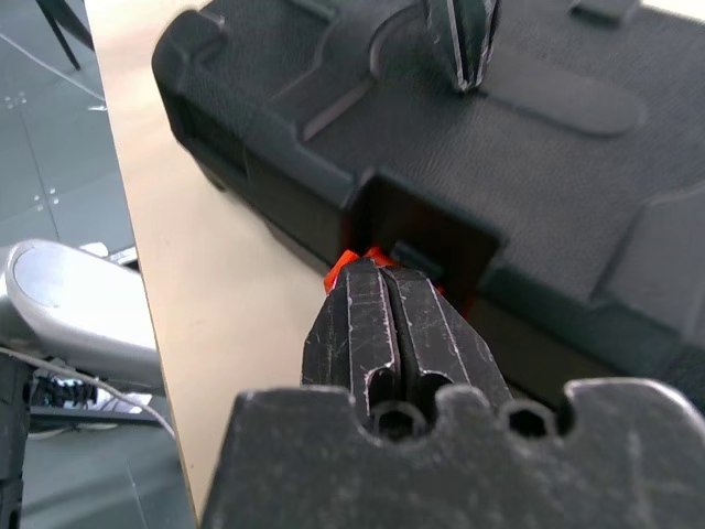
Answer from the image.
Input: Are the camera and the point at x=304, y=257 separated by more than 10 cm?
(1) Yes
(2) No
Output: (1)
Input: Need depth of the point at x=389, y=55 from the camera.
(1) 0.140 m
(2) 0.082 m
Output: (1)
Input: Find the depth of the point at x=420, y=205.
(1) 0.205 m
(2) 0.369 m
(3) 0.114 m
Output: (3)
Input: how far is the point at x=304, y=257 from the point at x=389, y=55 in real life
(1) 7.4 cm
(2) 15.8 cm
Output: (1)
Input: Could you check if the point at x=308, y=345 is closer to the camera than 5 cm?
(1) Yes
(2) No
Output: (2)
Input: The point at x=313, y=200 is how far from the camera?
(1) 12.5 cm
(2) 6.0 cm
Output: (1)
